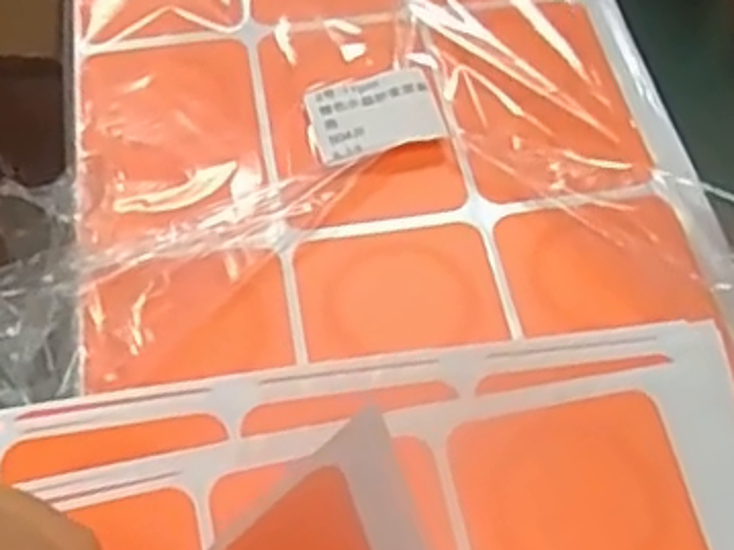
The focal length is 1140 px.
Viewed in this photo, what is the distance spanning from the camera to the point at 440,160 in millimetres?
432

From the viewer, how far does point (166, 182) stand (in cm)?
42.8

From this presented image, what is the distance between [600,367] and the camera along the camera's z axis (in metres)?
0.370

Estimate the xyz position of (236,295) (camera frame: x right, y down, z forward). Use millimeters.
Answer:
(-46, 7, 400)

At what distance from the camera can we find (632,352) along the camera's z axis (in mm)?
374

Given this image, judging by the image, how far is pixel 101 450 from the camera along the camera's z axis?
35.3 cm

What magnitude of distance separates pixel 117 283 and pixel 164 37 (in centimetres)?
13.3

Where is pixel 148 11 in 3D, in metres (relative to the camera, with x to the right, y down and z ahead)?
(-0.095, -0.114, 0.490)

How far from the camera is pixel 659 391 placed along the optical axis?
366 millimetres

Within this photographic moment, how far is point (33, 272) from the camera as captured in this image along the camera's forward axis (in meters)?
0.395

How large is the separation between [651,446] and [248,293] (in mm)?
146

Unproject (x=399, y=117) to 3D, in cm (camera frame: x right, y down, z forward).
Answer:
(1.3, -6.2, 44.4)

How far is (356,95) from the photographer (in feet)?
1.480

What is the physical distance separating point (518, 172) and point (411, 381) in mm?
107

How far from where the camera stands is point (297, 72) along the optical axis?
46.2 centimetres

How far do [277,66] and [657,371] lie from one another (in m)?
0.203

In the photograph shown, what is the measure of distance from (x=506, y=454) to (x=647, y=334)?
6.6cm

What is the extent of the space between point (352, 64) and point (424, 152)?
0.174 ft
